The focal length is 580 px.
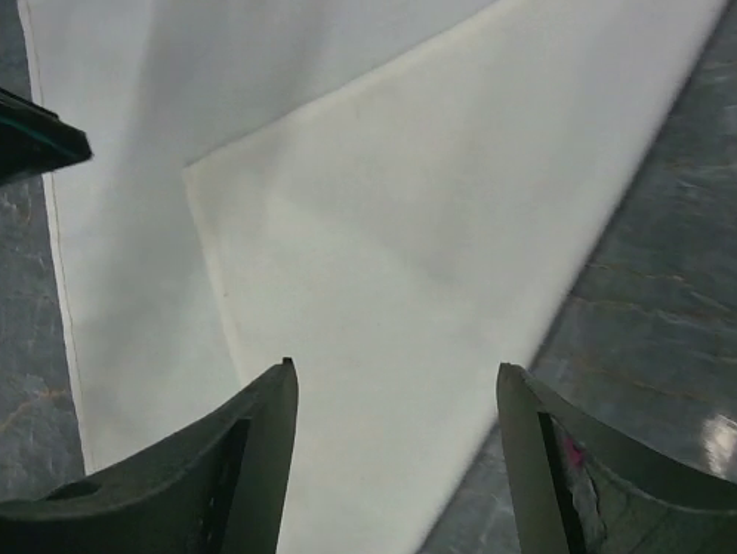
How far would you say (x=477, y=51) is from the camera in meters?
0.280

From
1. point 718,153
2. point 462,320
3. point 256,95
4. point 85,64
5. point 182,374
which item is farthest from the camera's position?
point 85,64

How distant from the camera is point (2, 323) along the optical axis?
44.9 cm

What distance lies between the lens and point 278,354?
331 mm

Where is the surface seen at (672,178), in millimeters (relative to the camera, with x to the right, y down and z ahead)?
(130, -42, 240)

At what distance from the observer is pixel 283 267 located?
1.085 feet

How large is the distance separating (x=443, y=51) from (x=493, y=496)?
8.66 inches

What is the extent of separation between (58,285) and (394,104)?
0.277m

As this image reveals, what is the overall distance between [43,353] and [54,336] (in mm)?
17

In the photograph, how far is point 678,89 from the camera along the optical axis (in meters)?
0.239

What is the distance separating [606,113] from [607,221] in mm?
48

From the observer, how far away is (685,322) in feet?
0.775

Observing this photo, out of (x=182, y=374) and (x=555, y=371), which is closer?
(x=555, y=371)

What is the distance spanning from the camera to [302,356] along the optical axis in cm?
32.3

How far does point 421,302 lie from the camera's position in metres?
0.292

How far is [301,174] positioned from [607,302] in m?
0.175

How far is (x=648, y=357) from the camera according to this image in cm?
24.3

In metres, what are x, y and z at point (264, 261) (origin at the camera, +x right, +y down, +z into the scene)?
(-0.059, -0.009, 0.337)

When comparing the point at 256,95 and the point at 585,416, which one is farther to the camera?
the point at 256,95

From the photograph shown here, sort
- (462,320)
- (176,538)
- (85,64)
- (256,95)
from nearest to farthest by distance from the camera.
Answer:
1. (176,538)
2. (462,320)
3. (256,95)
4. (85,64)

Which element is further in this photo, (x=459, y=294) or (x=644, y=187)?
(x=459, y=294)

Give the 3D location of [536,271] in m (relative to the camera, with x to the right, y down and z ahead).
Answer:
(0.078, -0.002, 0.266)

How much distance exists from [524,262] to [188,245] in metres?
0.207
